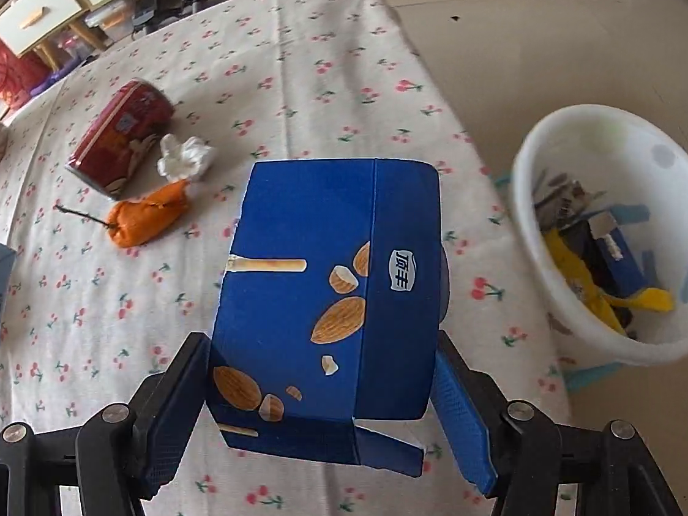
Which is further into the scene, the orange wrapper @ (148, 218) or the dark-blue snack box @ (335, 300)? orange wrapper
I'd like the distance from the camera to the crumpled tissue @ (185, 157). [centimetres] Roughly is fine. 24
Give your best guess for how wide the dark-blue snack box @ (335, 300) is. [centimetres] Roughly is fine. 7
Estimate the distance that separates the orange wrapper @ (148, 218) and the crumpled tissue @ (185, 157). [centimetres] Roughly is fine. 5
